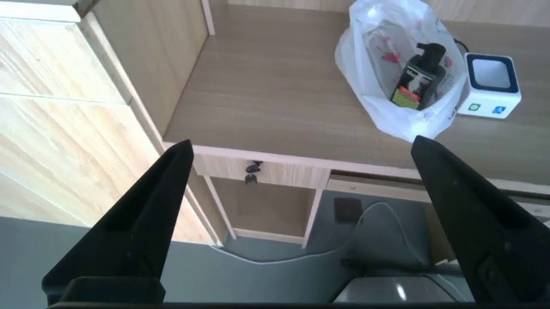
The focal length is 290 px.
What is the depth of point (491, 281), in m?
0.084
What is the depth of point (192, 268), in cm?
103.0
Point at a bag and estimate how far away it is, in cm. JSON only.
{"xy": [392, 24], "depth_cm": 60.8}
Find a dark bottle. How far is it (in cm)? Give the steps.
Position in the image: (423, 74)
Edges: (404, 67), (437, 84)
Size in pixels = √((437 - 404)² + (84 - 67)²) = 37 px
Actual size ≈ 5.9 cm
Distance from the camera = focal length × actual size / size in pixels = 290 × 5.9 / 37 = 46.2 cm
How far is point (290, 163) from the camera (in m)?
0.495
